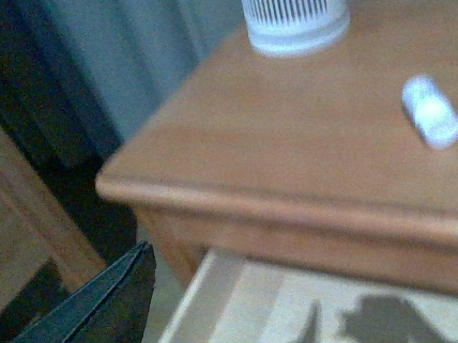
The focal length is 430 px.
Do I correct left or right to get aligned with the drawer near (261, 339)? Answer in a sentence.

To line up with the drawer near (261, 339), the gripper must shift left.

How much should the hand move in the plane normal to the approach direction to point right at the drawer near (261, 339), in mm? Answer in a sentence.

To line the gripper up with the drawer near (261, 339) in its own frame, it should move 37mm left and 279mm down.

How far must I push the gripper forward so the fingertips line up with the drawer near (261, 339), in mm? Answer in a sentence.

Along the tool axis, the drawer near (261, 339) sits beyond the tool tip by 191mm.

